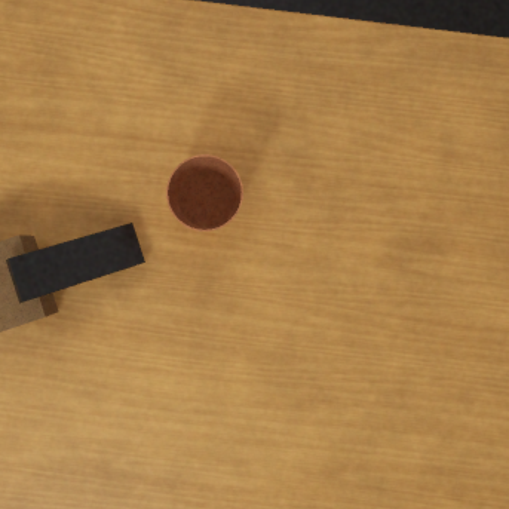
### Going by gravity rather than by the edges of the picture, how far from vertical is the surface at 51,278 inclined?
About 62°

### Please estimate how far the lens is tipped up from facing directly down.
About 3°

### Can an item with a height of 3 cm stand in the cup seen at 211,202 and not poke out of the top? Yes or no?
Yes

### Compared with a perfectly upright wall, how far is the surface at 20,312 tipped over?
About 90°

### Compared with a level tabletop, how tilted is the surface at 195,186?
About 0°

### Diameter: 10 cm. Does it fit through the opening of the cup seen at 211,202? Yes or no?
No

